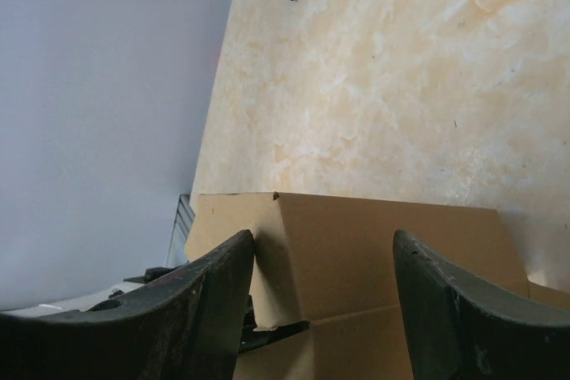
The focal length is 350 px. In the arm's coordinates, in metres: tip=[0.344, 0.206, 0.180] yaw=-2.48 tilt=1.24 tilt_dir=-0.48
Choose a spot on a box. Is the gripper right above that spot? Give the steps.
Box: pixel (324, 268)
Going straight down, the gripper lands at: (323, 236)
Offset right in the image: about 0.014 m
Offset up in the image: about -0.012 m
Image right, in the arm's axes = (cos(yaw), sin(yaw)) = (cos(-2.48), sin(-2.48)) = (-0.789, -0.614)
Image up, in the arm's axes = (-sin(yaw), cos(yaw)) = (0.614, -0.789)
Move = offset right * image right + offset up * image up = 0.014 * (-0.789, -0.614) + (-0.012) * (0.614, -0.789) = (-0.018, 0.001) m
Target = tip + move = (0.344, 0.206) + (-0.018, 0.001) = (0.326, 0.207) m
Length of the move = sqrt((-0.018)^2 + 0.001^2) = 0.018 m
Lined up (within 0.02 m)? 0.018 < 0.02, so yes
